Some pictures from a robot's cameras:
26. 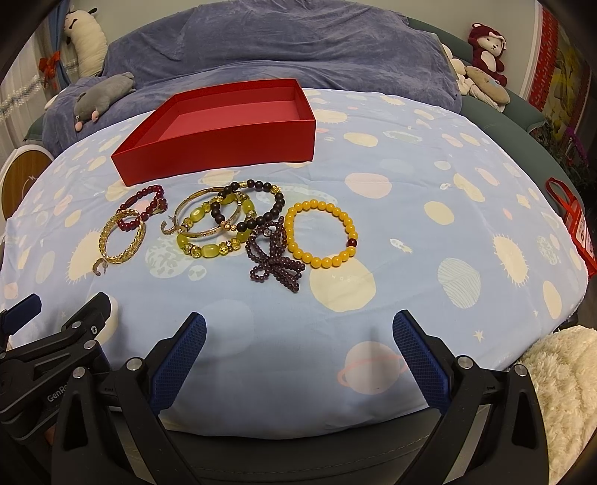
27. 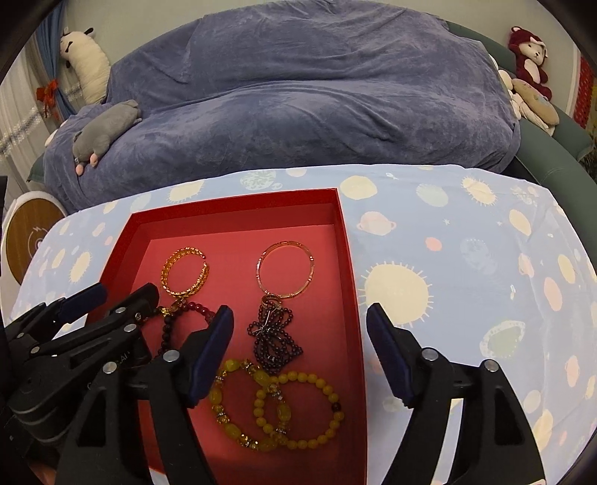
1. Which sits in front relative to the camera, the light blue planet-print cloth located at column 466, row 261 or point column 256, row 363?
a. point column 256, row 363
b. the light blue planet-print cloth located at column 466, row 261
a
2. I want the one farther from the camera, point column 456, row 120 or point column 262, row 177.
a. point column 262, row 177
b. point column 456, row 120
b
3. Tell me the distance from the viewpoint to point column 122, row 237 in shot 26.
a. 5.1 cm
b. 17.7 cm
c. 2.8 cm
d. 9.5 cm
b
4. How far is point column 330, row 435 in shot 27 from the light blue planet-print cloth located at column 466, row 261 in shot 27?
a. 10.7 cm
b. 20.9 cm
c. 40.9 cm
b
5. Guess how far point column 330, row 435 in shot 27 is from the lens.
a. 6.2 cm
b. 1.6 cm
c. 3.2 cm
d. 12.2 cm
d
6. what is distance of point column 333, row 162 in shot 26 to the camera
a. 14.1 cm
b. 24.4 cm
b
